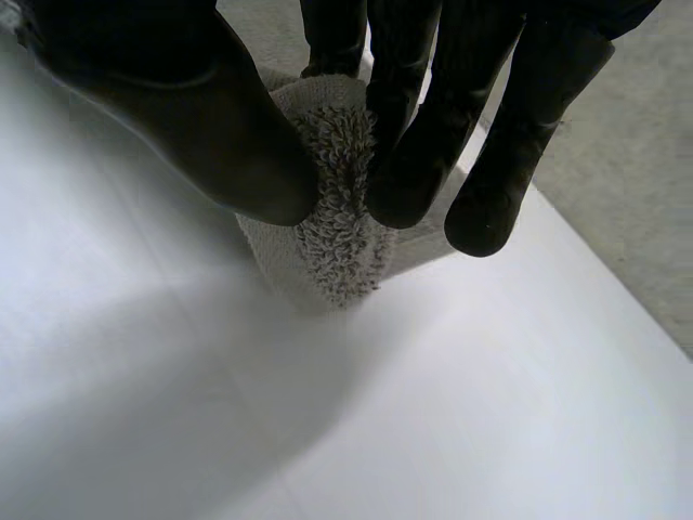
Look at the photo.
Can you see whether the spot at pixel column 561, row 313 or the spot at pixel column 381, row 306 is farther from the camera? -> the spot at pixel column 561, row 313
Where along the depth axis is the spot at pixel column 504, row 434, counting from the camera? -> 261 mm
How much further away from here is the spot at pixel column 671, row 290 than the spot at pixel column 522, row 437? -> 251 mm
